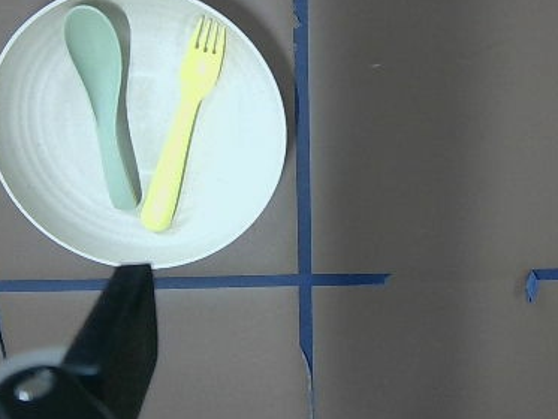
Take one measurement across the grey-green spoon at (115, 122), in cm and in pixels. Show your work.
Actual span ≈ 14.3 cm
Edge pixels: (82, 4), (138, 204)
Span in pixels = √((138 − 82)² + (204 − 4)²) = 208 px
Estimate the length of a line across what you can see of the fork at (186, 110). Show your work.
Actual span ≈ 15.4 cm
Edge pixels: (149, 228), (215, 21)
Span in pixels = √((215 − 149)² + (228 − 21)²) = 217 px
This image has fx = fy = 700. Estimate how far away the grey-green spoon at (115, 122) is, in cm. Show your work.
Distance from the camera = focal length × actual span ÷ span in pixels = 700 × 14.3 ÷ 208 = 48.1 cm
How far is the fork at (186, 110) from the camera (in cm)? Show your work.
Distance from the camera = focal length × actual span ÷ span in pixels = 700 × 15.4 ÷ 217 = 49.7 cm
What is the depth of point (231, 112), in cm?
48.2
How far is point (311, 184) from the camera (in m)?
0.501
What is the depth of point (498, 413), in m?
0.556
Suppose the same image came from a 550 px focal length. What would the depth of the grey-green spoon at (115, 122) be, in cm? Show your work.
Distance from the camera = focal length × actual span ÷ span in pixels = 550 × 14.3 ÷ 208 = 37.8 cm
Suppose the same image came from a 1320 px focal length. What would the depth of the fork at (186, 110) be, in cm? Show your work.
Distance from the camera = focal length × actual span ÷ span in pixels = 1320 × 15.4 ÷ 217 = 93.7 cm
